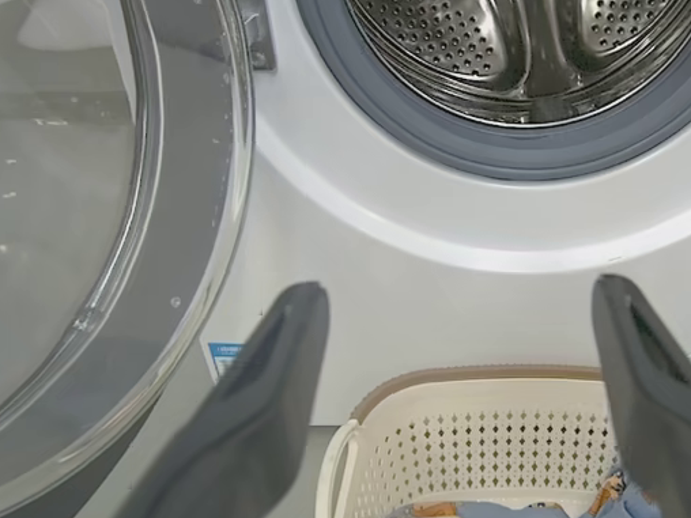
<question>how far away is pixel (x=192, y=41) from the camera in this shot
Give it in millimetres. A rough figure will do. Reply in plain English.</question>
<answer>The z-distance from the camera to pixel (x=192, y=41) is 325 mm.</answer>
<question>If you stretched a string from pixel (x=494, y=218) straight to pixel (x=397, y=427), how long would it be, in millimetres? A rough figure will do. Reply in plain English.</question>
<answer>The segment joining pixel (x=494, y=218) and pixel (x=397, y=427) has a length of 192 mm.</answer>
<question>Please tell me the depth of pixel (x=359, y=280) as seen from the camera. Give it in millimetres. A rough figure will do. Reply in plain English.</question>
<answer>Looking through the camera, pixel (x=359, y=280) is about 556 mm away.</answer>
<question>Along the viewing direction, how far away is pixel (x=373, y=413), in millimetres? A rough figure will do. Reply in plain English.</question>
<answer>The range from the camera to pixel (x=373, y=413) is 554 mm.</answer>
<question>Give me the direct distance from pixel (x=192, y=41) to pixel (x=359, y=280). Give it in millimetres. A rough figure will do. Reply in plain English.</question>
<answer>Pixel (x=192, y=41) and pixel (x=359, y=280) sit about 273 mm from each other.</answer>
